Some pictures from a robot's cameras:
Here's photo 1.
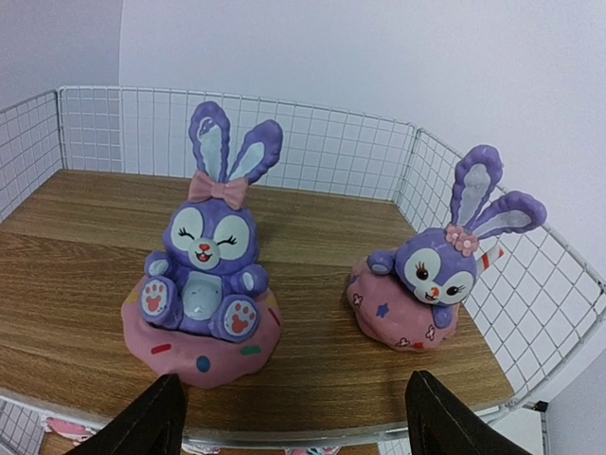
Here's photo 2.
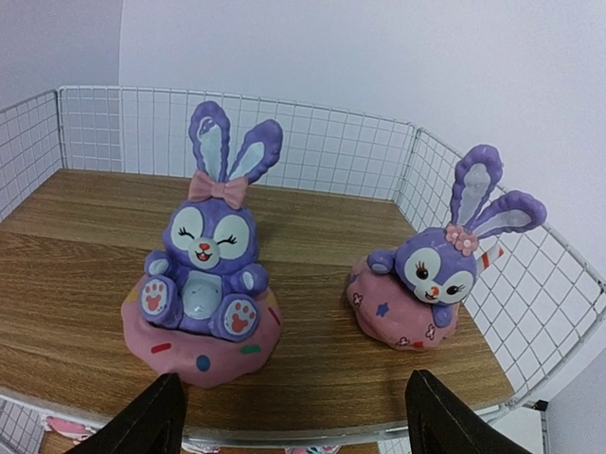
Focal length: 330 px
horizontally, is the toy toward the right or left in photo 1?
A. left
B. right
B.
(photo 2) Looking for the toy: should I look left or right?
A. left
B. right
B.
